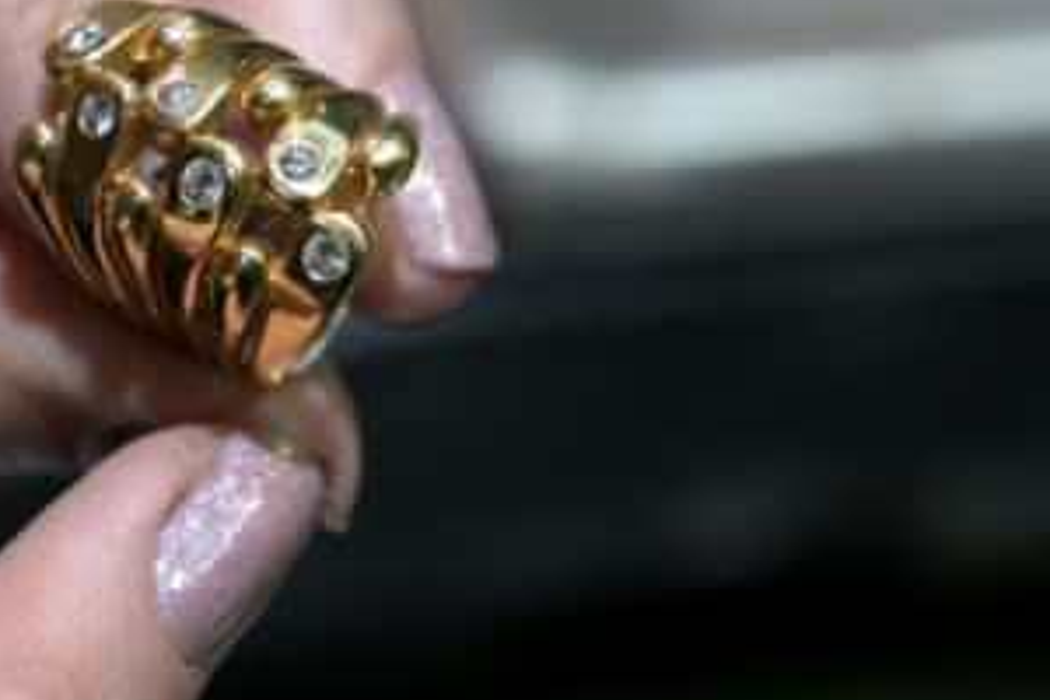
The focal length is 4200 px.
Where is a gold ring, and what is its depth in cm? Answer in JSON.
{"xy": [208, 180], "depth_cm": 23.9}
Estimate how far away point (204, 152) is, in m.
0.24
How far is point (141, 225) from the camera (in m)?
0.24
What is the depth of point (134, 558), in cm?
23.8
